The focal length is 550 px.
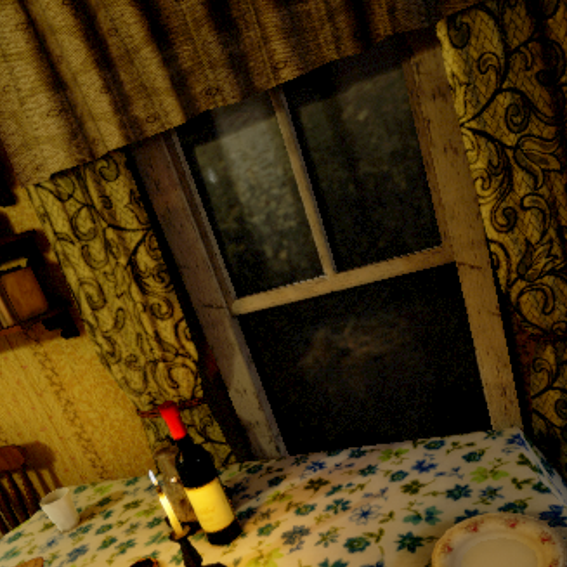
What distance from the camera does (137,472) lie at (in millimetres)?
2493

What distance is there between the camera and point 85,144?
189 cm

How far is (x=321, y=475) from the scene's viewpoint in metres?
1.81

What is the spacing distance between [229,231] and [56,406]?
120 cm

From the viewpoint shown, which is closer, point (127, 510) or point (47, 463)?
point (127, 510)

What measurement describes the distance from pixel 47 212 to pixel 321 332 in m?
1.03

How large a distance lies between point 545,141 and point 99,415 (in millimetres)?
2026

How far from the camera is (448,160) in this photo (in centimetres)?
172

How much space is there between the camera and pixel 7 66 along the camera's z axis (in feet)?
6.10

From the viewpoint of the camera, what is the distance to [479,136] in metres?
1.55

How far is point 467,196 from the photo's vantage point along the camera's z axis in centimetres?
171

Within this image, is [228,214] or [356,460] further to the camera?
[228,214]

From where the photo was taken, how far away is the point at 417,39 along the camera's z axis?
1.67 m

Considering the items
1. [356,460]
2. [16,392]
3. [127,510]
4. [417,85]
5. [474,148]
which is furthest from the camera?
[16,392]

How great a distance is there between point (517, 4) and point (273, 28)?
611mm

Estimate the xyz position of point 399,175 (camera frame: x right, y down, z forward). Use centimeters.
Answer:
(38, -33, 185)

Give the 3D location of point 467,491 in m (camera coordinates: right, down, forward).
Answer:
(0.52, 0.59, 1.46)

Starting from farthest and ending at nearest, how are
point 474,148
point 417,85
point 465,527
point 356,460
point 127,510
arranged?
point 127,510, point 356,460, point 417,85, point 474,148, point 465,527

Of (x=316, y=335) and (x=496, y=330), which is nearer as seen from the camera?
(x=496, y=330)

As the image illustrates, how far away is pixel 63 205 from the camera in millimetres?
2007

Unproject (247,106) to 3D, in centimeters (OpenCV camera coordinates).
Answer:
(-11, -55, 195)

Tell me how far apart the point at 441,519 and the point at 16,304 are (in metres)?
1.68

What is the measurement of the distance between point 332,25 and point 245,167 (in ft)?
1.94
